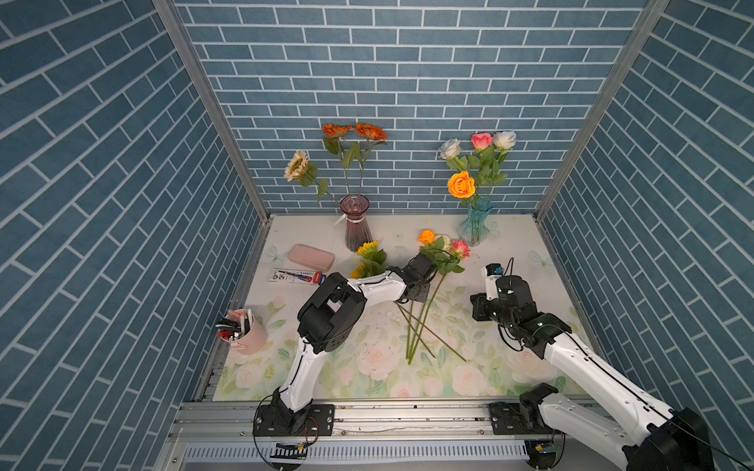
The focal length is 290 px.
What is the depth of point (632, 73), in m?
0.81
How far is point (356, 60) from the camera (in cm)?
81.1
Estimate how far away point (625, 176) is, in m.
0.82
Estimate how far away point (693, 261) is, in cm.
63.7
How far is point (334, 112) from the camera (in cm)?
92.9
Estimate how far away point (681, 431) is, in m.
0.40
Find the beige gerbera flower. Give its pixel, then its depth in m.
(298, 168), 0.766 m
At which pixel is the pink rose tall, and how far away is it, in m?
(482, 141), 0.952 m
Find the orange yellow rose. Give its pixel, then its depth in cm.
(460, 185), 82.7 cm
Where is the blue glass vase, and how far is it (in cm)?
(473, 230), 108.3 cm
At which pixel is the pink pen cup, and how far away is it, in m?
(247, 333), 0.790 m
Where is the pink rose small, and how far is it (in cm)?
(460, 249), 106.7 cm
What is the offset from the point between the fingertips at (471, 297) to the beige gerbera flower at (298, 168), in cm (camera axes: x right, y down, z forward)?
-47.9, -35.5, -7.3
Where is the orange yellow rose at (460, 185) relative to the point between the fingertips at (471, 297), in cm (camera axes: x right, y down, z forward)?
-3.5, -32.4, -1.2
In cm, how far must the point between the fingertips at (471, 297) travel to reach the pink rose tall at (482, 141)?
50.8
